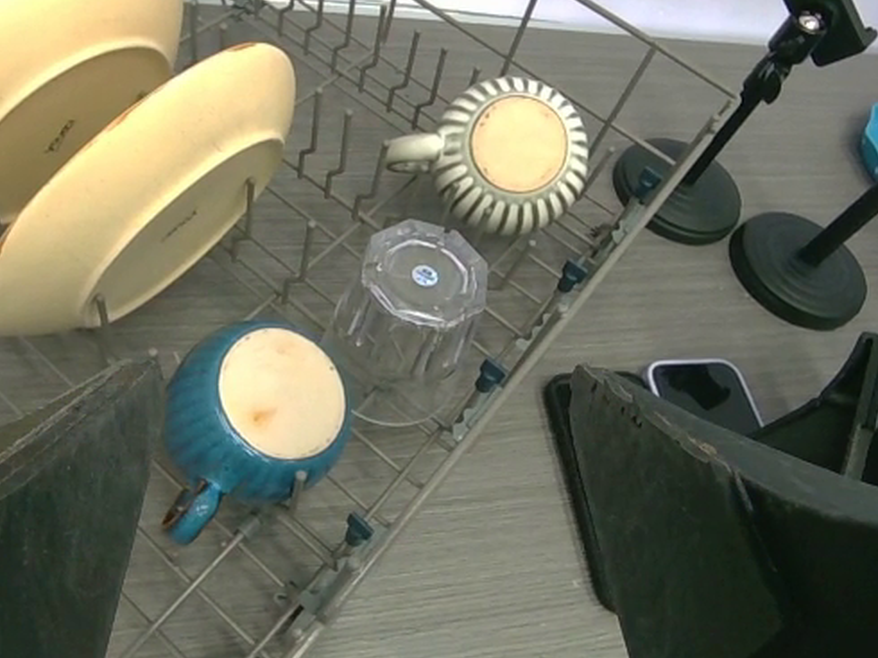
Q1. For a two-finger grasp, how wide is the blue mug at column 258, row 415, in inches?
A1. About 3.3 in, judging by the image.

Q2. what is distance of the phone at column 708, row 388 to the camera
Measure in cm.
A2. The phone at column 708, row 388 sits about 48.8 cm away.

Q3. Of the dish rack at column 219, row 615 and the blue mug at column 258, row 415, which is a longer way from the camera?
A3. I think the dish rack.

